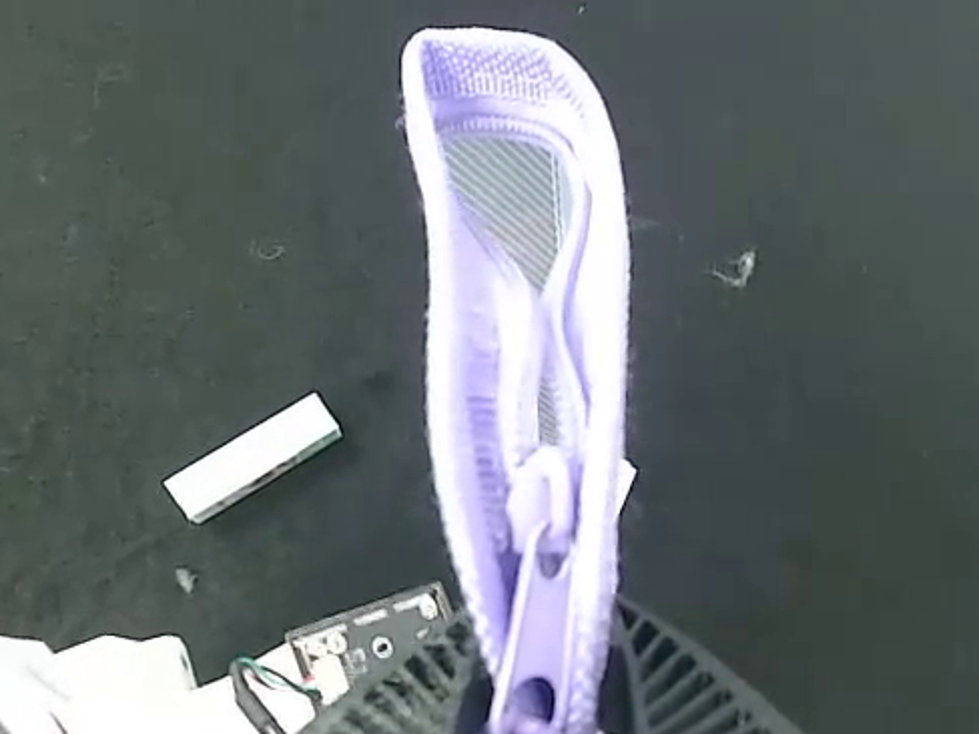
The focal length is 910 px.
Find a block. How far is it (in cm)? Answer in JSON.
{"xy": [251, 454], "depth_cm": 31.8}
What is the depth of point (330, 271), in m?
0.349
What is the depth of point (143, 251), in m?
0.340
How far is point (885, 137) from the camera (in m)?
0.400
